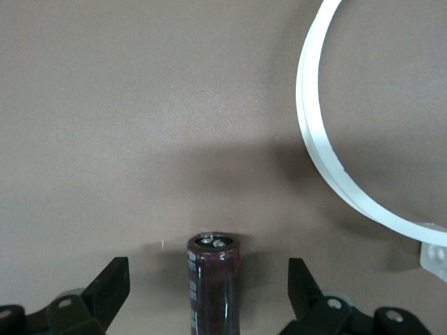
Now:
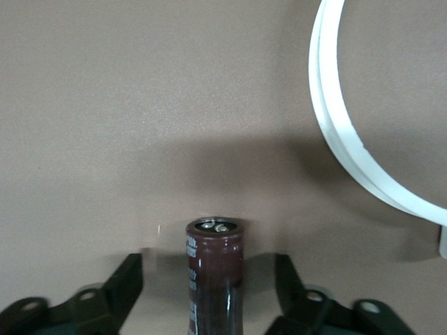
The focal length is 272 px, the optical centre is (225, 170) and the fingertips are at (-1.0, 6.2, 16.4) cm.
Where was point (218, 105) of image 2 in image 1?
[214, 114]
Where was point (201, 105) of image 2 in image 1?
[199, 115]
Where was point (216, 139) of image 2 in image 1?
[212, 148]
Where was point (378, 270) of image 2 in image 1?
[366, 280]
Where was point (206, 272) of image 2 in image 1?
[205, 284]
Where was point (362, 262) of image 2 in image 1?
[350, 272]
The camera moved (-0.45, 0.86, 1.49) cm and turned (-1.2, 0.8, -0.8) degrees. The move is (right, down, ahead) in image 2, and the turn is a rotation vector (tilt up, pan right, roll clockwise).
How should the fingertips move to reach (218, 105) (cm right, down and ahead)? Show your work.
Same point in image 1: (214, 114)
Lens distortion: small
With the camera's turn undone = (214, 114) rotated by (1.2, -0.8, 0.8) degrees = (211, 108)
Parallax in x = 211 - 218 = -7 px, too small to triangulate
Depth: about 14.5 cm
Right of the camera = (x - centre x) * depth / focal length = (218 - 225) * 14.5 / 272 = -0.4 cm
Down from the camera = (y - centre y) * depth / focal length = (105 - 170) * 14.5 / 272 = -3.5 cm
Offset = (right, down, depth) - fingertips = (-0.4, -3.5, 14.5) - (-1.0, 6.2, 16.4) = (0.6, -9.7, -1.9) cm
Between the fingers? no
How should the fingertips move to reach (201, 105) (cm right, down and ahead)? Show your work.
Same point in image 1: (199, 115)
Lens distortion: small
With the camera's turn undone = (199, 115) rotated by (1.2, -0.8, 0.8) degrees = (196, 109)
Parallax in x = 196 - 201 = -5 px, too small to triangulate
Depth: about 14.6 cm
Right of the camera = (x - centre x) * depth / focal length = (201 - 225) * 14.6 / 272 = -1.3 cm
Down from the camera = (y - centre y) * depth / focal length = (105 - 170) * 14.6 / 272 = -3.5 cm
Offset = (right, down, depth) - fingertips = (-1.3, -3.5, 14.6) - (-1.0, 6.2, 16.4) = (-0.3, -9.7, -1.8) cm
Between the fingers? no
